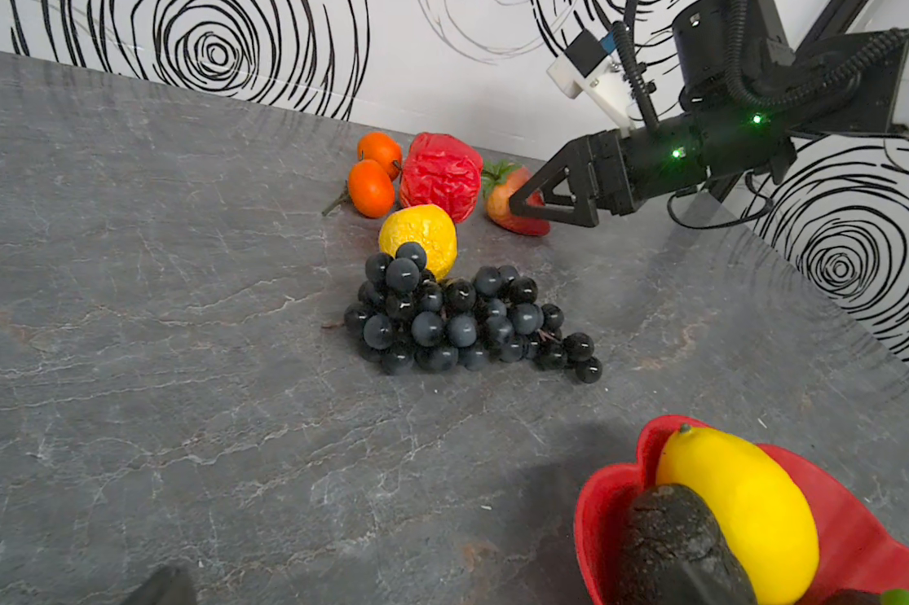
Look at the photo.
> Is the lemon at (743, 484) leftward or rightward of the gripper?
Right.
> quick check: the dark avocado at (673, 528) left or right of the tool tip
Right.
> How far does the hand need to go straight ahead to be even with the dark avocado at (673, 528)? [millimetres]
Approx. 96 millimetres.
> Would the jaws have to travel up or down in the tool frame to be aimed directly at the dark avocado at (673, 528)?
Down.
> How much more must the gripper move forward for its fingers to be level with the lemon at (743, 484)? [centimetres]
Approx. 12.4 centimetres.
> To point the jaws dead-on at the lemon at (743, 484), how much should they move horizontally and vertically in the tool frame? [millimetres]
146 millimetres to the right and 109 millimetres down.
